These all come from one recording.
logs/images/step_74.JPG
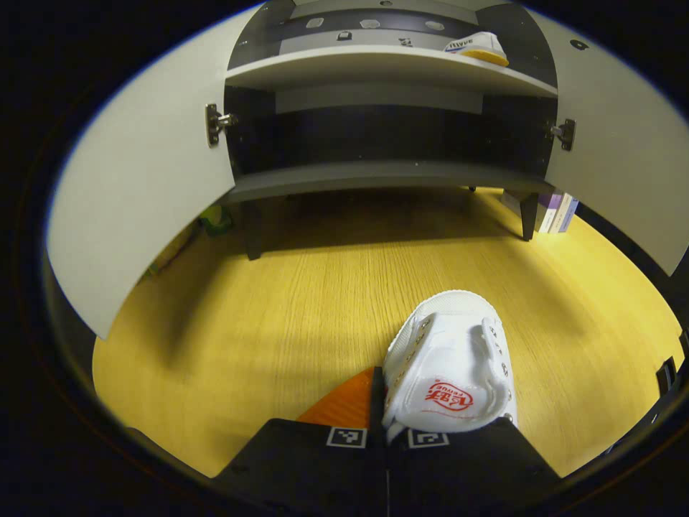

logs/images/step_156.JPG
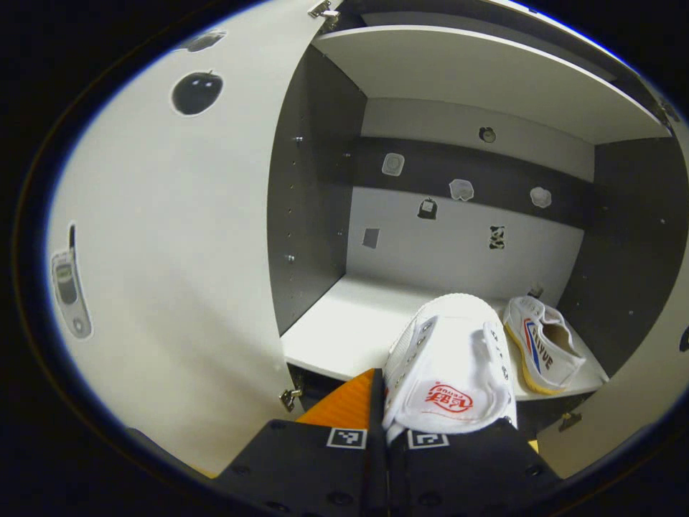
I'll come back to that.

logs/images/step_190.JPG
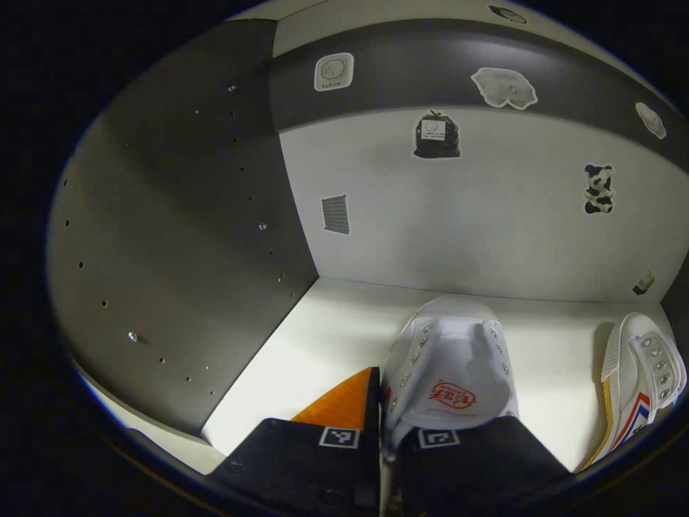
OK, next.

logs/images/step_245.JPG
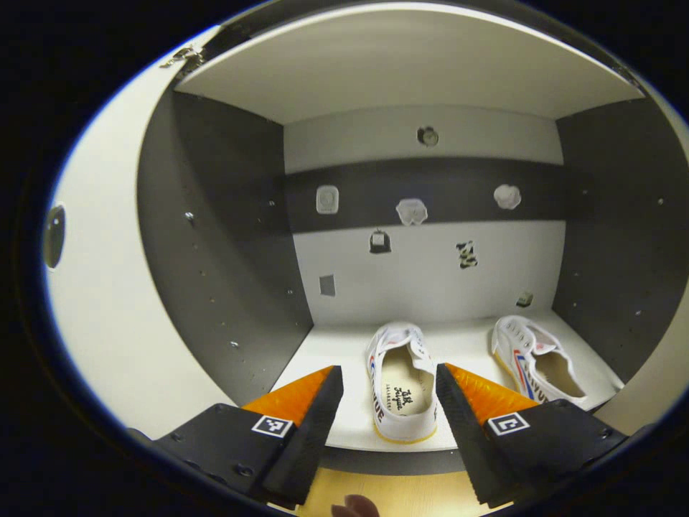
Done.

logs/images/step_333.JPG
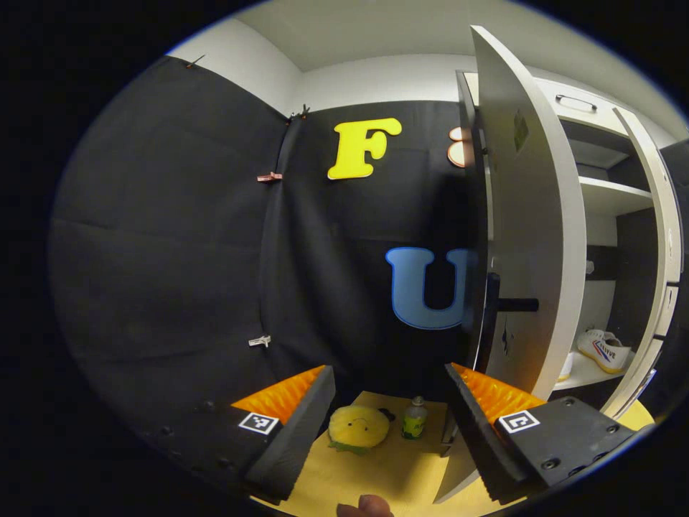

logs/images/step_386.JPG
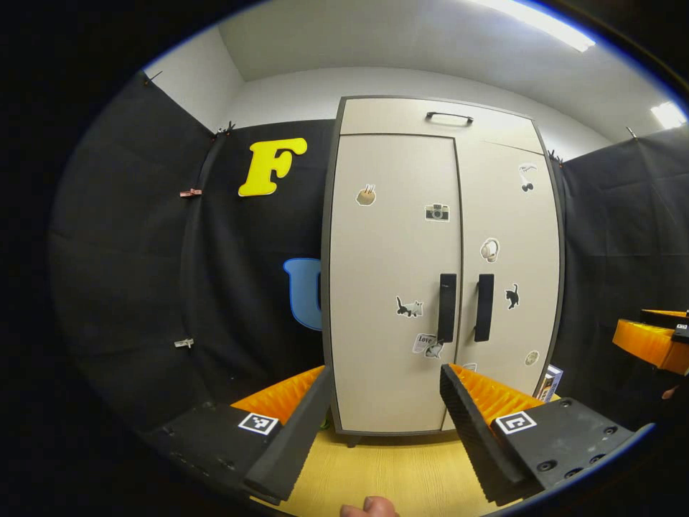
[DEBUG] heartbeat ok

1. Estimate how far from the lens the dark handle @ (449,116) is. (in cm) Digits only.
40.4
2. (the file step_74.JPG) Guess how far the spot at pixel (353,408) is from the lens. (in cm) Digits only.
9.1
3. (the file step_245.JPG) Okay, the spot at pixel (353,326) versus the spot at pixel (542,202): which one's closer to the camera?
spot at pixel (542,202)
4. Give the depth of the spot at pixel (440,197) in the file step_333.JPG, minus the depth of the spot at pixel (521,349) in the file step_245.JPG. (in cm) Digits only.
54.5
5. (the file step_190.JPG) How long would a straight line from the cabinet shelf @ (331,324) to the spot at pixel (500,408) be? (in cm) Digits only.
17.4
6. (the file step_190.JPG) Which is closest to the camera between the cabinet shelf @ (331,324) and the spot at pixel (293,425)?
spot at pixel (293,425)
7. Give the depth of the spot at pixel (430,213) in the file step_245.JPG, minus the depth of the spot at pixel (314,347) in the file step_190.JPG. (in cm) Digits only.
12.3
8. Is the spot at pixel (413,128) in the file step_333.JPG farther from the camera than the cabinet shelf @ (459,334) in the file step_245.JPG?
Yes
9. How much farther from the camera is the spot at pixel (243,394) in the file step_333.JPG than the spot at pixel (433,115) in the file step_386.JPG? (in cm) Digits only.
26.0
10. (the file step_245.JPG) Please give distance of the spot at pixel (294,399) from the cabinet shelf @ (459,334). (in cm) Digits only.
32.6
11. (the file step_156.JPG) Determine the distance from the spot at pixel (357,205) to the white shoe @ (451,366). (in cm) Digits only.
38.1
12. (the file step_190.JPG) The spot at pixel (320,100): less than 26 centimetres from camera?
Yes
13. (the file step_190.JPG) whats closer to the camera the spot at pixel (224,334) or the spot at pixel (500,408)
spot at pixel (500,408)
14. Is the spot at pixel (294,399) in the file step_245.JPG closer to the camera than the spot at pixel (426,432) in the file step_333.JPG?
Yes
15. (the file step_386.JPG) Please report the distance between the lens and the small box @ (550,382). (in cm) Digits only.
33.9
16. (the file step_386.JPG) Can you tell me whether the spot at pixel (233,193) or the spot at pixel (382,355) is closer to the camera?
spot at pixel (382,355)
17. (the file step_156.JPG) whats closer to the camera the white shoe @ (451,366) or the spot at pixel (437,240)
white shoe @ (451,366)
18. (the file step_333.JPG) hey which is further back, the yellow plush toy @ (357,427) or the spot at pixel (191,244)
spot at pixel (191,244)
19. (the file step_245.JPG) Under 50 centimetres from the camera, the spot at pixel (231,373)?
Yes
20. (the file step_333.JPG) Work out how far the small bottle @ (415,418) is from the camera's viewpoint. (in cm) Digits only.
47.3
